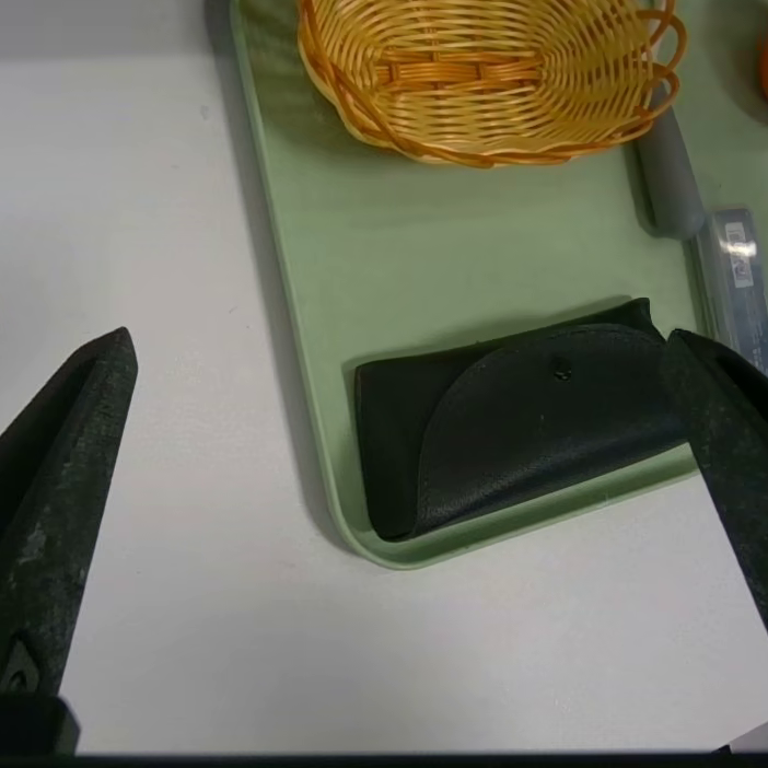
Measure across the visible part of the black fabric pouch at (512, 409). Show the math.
Physical size ≈ 6.6 cm
Edge pixels: (496, 340), (533, 498)
Apparent size = √((533 - 496)² + (498 - 340)²) = 162 px
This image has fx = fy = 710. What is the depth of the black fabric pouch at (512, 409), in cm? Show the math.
Depth = focal length × physical size / apparent size = 710 × 6.6 / 162 = 28.9 cm
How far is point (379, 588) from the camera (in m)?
0.297
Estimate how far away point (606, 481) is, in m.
0.336
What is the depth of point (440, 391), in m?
0.283
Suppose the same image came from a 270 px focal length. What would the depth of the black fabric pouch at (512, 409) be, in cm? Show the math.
Depth = focal length × physical size / apparent size = 270 × 6.6 / 162 = 11.0 cm
